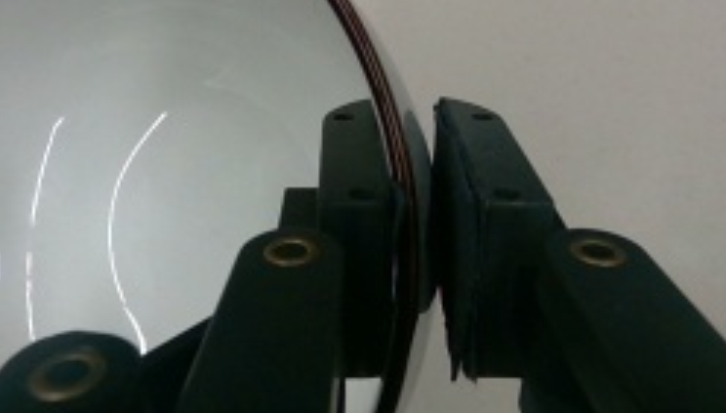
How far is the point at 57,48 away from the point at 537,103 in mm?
170

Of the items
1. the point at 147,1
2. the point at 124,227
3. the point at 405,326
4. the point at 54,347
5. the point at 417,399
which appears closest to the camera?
the point at 54,347

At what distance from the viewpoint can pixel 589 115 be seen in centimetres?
24.0

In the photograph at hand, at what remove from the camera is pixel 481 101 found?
9.73 inches

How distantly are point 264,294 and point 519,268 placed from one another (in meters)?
0.033

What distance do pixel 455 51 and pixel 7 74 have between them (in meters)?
0.163

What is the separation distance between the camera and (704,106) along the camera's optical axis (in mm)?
234

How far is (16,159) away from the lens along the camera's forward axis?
0.503ft

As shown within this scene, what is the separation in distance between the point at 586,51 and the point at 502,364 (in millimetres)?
192

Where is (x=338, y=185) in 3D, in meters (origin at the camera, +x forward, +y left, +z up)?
(0.085, 0.003, 0.003)

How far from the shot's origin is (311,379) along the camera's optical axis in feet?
0.191

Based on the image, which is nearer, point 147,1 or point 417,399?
point 147,1

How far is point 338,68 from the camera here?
0.420 feet

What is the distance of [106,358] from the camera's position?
62mm

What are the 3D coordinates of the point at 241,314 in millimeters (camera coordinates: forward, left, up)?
(66, 12, -11)

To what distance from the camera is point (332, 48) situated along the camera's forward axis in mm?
126

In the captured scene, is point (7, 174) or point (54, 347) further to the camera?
point (7, 174)

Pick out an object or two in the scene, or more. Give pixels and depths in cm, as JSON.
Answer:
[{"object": "white bowl", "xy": [36, 194], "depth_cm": 15.8}]
